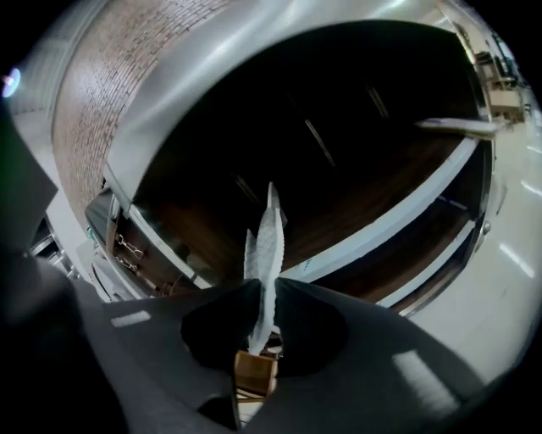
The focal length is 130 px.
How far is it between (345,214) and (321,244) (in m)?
0.077

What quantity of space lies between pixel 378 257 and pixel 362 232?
0.331m

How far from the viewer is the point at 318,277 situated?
0.179m

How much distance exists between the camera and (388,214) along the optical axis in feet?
0.504

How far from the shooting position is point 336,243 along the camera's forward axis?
0.187 m

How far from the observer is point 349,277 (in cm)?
38.3

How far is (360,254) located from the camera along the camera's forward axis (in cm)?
16.3

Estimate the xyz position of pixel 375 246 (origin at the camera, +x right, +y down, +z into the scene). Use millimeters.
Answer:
(155, 45, 156)

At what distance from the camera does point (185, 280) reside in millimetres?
198

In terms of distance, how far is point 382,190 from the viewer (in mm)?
198

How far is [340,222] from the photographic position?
8.53 inches

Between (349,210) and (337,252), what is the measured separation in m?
0.097

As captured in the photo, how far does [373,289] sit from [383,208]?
0.305m

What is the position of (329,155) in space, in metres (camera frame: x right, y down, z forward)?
(0.236, -0.244, 0.465)
